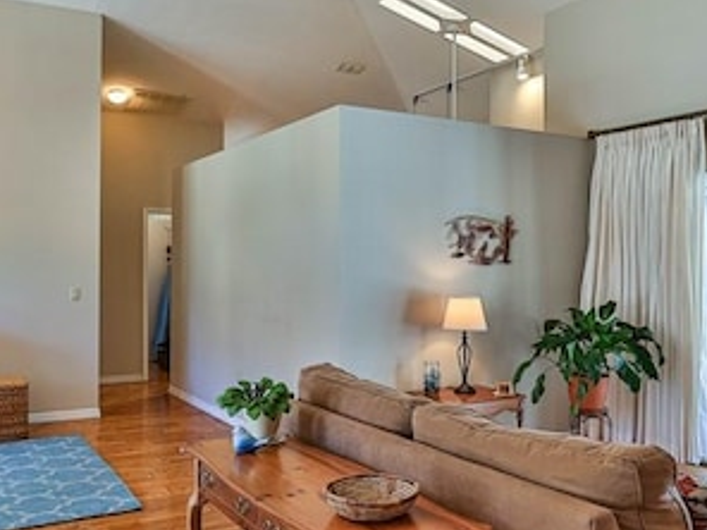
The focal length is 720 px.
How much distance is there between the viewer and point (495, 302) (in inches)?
213

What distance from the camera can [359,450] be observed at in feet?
7.89

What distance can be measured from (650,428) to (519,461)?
156 inches

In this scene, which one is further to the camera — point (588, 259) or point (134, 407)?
point (134, 407)

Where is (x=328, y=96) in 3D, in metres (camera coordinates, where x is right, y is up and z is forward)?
(-0.29, 2.00, 8.59)

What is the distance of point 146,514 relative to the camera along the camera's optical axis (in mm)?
4032

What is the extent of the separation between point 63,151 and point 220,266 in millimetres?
1711

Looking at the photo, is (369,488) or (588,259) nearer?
(369,488)

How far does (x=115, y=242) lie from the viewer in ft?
28.7

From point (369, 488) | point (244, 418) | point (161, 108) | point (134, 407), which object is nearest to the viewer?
point (369, 488)

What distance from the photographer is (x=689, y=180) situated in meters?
5.00

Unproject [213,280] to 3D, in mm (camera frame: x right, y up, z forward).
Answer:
(-1324, -155, 6892)

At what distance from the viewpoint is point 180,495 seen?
4368mm

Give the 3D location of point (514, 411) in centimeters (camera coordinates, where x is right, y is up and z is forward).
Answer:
(111, -101, 488)

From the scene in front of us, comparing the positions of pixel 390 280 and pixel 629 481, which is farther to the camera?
pixel 390 280

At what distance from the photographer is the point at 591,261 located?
5650 millimetres

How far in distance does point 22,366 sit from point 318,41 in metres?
4.26

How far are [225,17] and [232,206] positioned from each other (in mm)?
1934

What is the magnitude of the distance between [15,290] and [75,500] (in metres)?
2.70

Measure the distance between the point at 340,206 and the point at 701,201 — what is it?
2.55m

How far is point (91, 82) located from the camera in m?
6.63

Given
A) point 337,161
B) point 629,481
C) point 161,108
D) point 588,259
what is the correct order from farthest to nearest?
1. point 161,108
2. point 588,259
3. point 337,161
4. point 629,481

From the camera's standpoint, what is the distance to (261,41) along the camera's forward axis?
24.5ft
